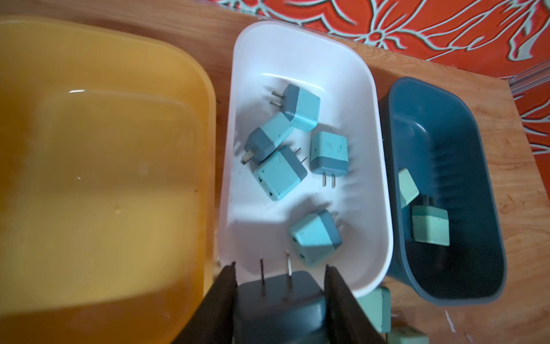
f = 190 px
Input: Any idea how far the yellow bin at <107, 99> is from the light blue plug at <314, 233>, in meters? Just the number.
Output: 0.241
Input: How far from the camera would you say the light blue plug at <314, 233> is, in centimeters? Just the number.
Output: 20.1
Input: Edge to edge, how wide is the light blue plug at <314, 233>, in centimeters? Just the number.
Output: 4.9
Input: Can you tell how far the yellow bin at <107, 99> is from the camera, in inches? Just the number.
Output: 7.4
